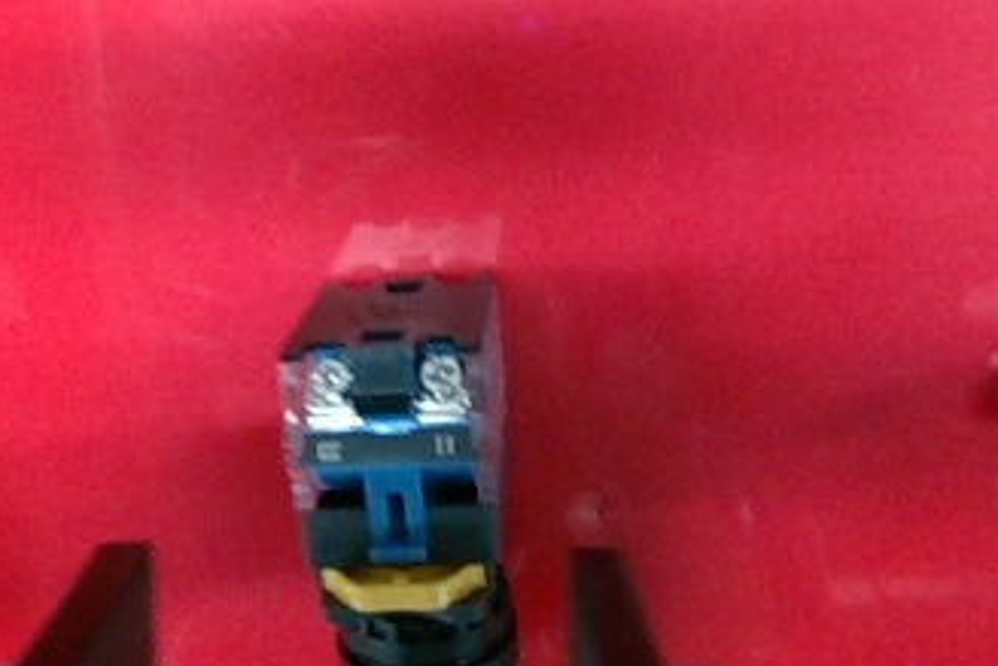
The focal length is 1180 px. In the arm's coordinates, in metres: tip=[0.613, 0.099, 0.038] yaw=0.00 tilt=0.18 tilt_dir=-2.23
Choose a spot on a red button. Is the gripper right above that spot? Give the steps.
Red button: at (400, 527)
Where the gripper would land: (368, 570)
Offset right in the image ≈ 0.005 m
Offset up in the image ≈ 0.005 m
Image right, in the arm's axes = (cos(yaw), sin(yaw)) = (cos(0.00), sin(0.00)) = (1.000, 0.000)
Image up, in the arm's axes = (-sin(yaw), cos(yaw)) = (0.000, 1.000)
Move = offset right · image right + offset up · image up = 0.005 · (1.000, 0.000) + 0.005 · (0.000, 1.000) = (0.005, 0.005) m
Target = tip + move = (0.613, 0.099) + (0.005, 0.005) = (0.618, 0.104) m
Length of the move = √(0.005² + 0.005²) = 0.007 m
Lined up (within 0.02 m)? 0.007 < 0.02, so yes
